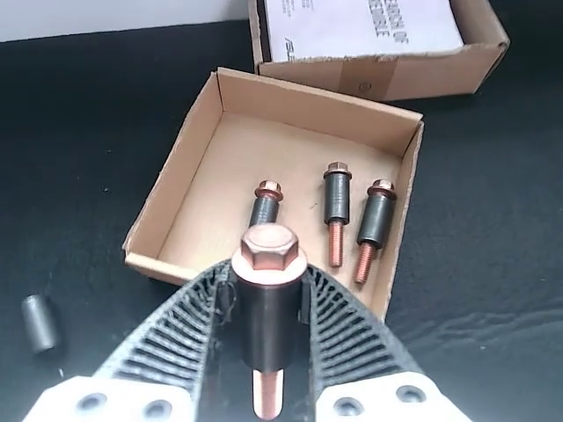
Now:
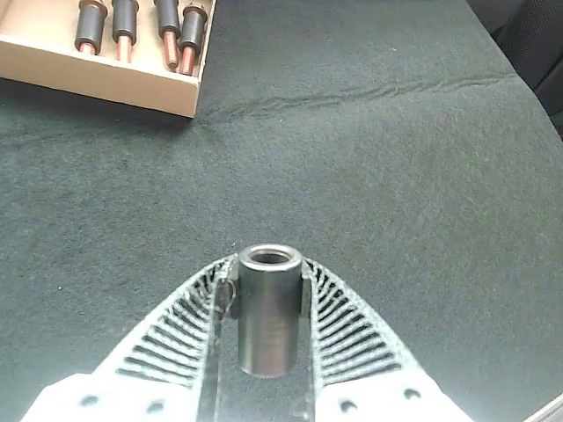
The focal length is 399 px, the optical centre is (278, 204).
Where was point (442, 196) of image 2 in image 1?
out of view
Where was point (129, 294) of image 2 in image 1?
out of view
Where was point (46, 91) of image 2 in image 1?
hidden
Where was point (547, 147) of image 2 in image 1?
out of view
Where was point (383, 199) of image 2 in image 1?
out of view
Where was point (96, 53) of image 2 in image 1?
hidden
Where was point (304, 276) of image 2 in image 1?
moved
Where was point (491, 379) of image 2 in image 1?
out of view
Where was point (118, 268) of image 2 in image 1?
out of view
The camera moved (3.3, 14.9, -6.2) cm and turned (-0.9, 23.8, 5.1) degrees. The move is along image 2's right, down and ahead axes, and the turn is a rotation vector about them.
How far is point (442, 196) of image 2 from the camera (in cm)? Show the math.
In image 1: out of view, so can't triangulate
Depth ≈ 38.0 cm
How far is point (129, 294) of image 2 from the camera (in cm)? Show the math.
In image 1: out of view, so can't triangulate
Depth ≈ 25.6 cm
